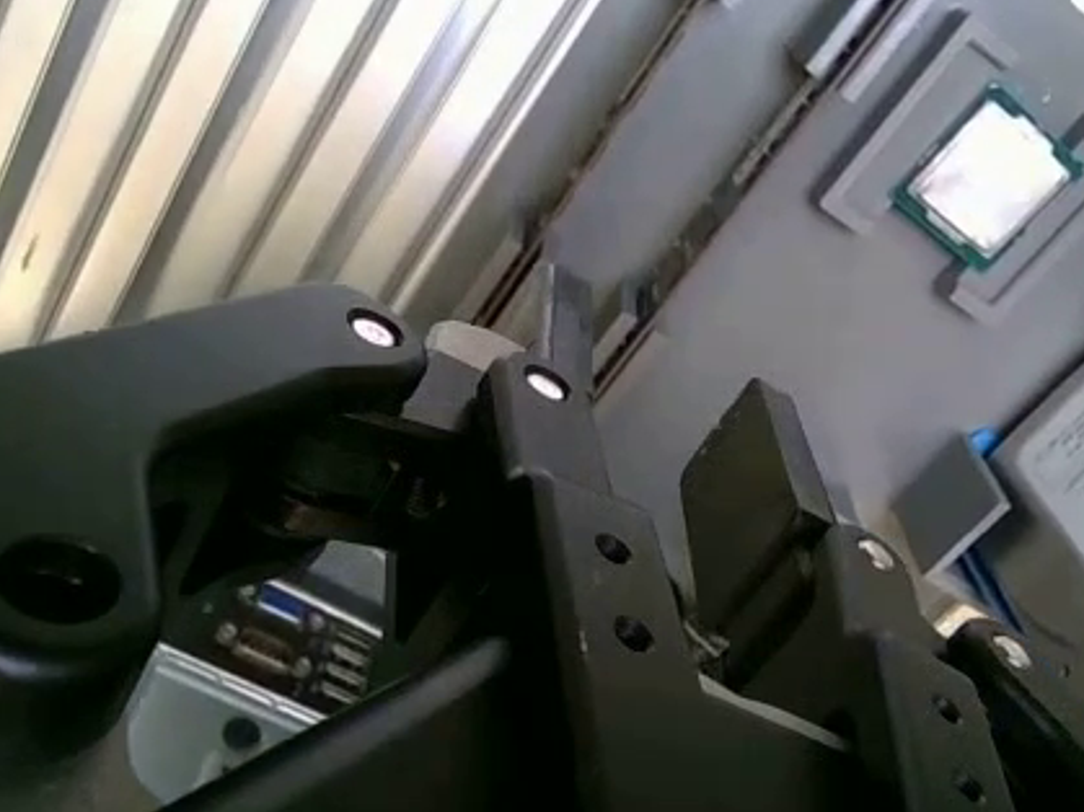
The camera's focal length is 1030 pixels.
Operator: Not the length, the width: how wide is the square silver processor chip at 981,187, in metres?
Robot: 0.036
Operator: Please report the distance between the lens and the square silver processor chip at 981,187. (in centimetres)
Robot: 26.4
